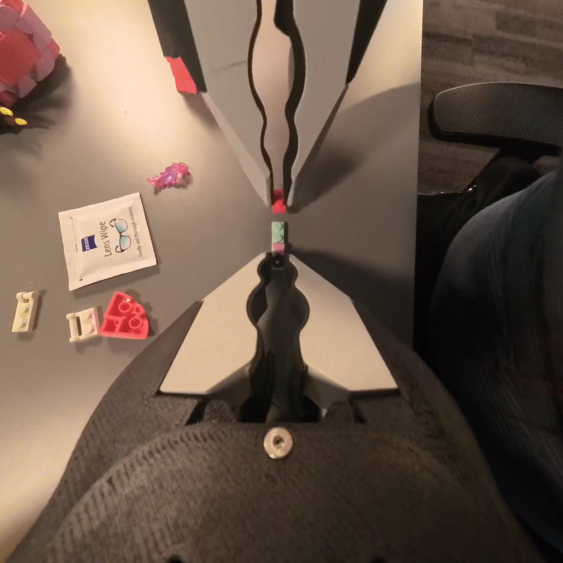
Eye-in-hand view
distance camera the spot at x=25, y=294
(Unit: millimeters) 135 mm.
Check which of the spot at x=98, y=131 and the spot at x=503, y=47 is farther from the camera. The spot at x=503, y=47.
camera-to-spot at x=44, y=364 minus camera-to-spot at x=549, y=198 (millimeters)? -41 mm.
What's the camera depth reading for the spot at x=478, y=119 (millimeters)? 294 mm.
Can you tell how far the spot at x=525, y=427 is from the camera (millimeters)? 155 mm.
